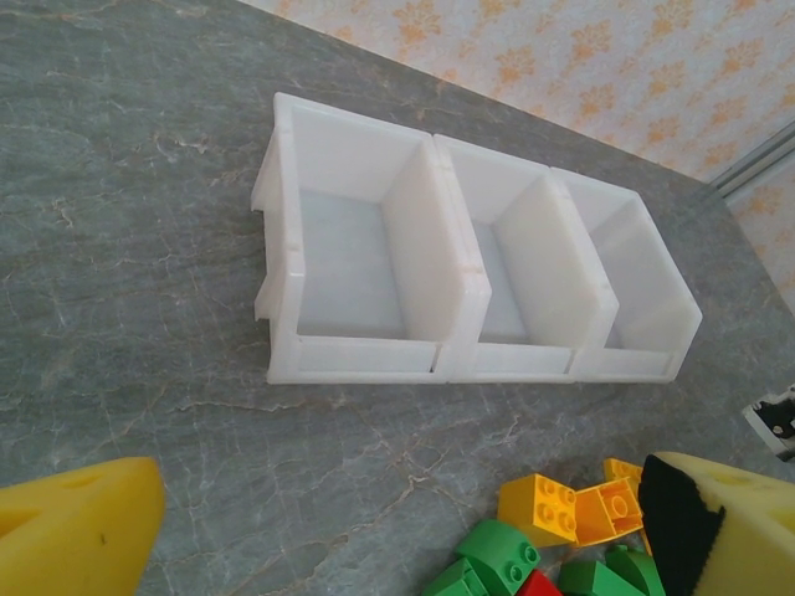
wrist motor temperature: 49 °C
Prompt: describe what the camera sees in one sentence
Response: Three white plastic bins sit side by side on a grey marbled surface, with yellow, green and red toy bricks in front of them, yellow gripper fingers at the lower edges and floral wallpaper behind.

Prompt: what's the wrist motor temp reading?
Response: 49 °C

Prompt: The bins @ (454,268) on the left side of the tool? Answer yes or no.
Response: no

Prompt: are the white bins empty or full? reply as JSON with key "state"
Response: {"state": "empty"}

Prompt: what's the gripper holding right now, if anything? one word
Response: Nothing

